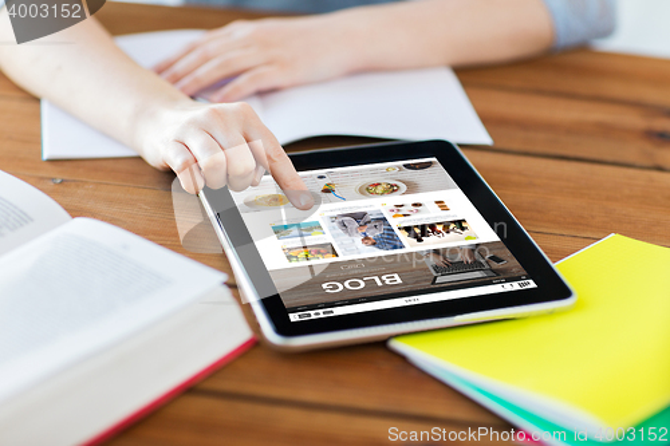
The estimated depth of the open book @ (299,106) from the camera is 714 millimeters.
